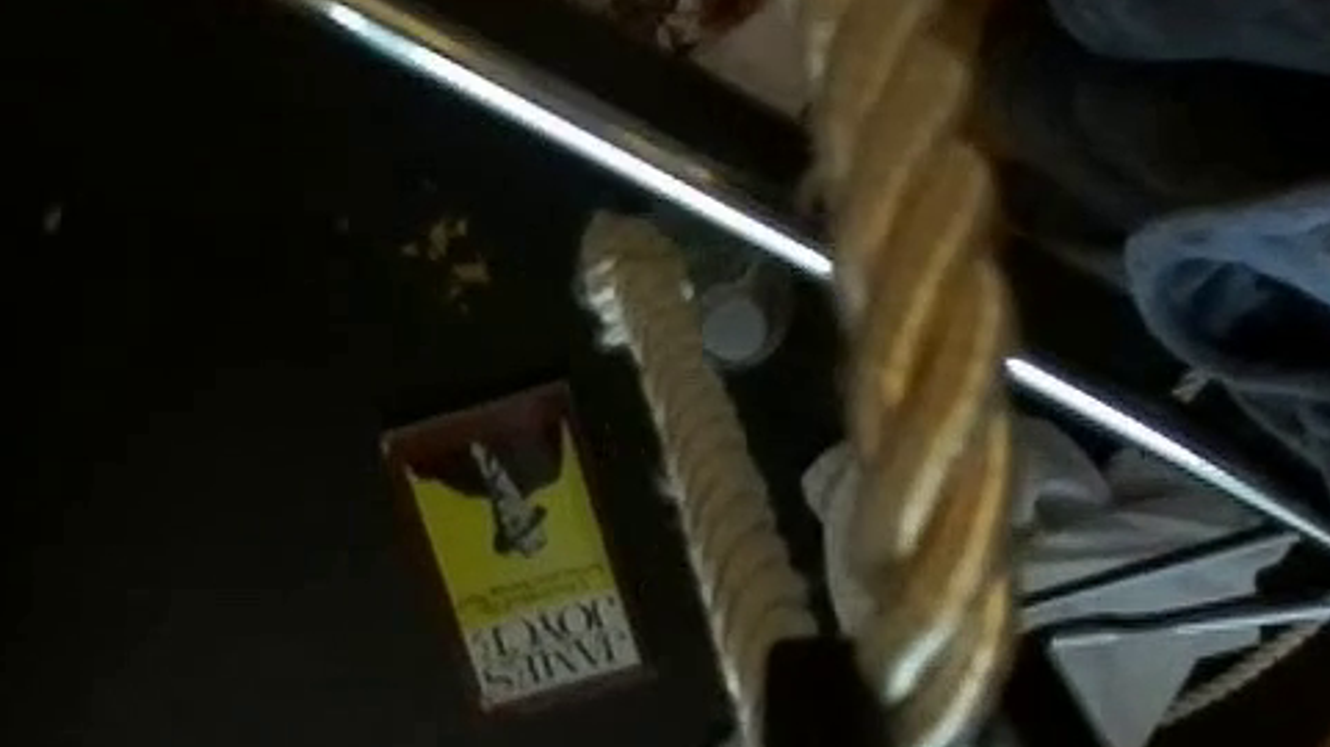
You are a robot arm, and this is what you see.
The object referred to as the book is roughly 18.1 centimetres long.
The span of the book from edge to edge is 9.7 centimetres.
The range from the camera to the book is 115.7 centimetres.
